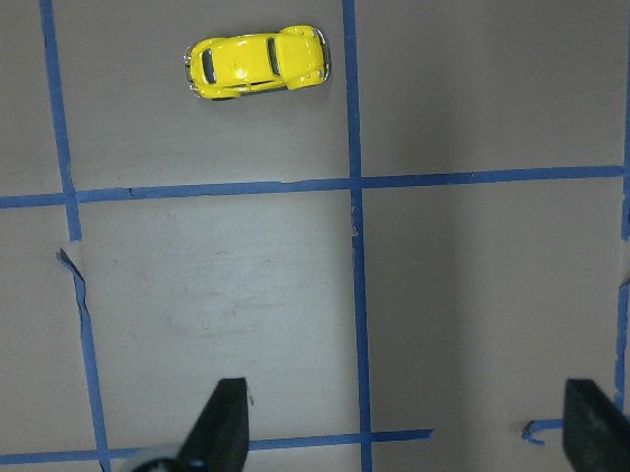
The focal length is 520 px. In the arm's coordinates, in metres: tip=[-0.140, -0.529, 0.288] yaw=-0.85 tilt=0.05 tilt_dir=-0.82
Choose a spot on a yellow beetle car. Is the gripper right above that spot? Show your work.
Yellow beetle car: pixel (225, 67)
Going straight down, the gripper lands at: (360, 232)
Error right in the image: about -0.102 m
Error up in the image: about 0.137 m
Image right, in the arm's axes = (cos(yaw), sin(yaw)) = (cos(-0.85), sin(-0.85)) = (0.660, -0.751)
Image up, in the arm's axes = (-sin(yaw), cos(yaw)) = (0.751, 0.660)
Move = error right * image right + error up * image up = -0.102 * (0.660, -0.751) + 0.137 * (0.751, 0.660) = (0.036, 0.167) m
Target = tip + move = (-0.140, -0.529) + (0.036, 0.167) = (-0.104, -0.362) m
Distance to move = sqrt(0.036^2 + 0.167^2) = 0.171 m
Lined up (within 0.02 m)? 0.171 >= 0.02, so no
